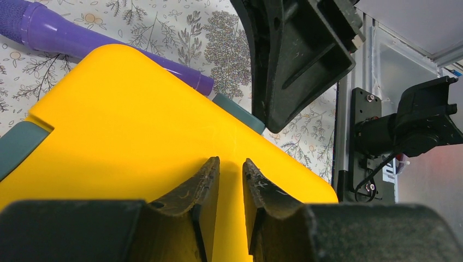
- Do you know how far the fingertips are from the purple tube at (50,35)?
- 24.1 cm
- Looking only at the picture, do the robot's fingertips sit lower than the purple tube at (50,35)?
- yes
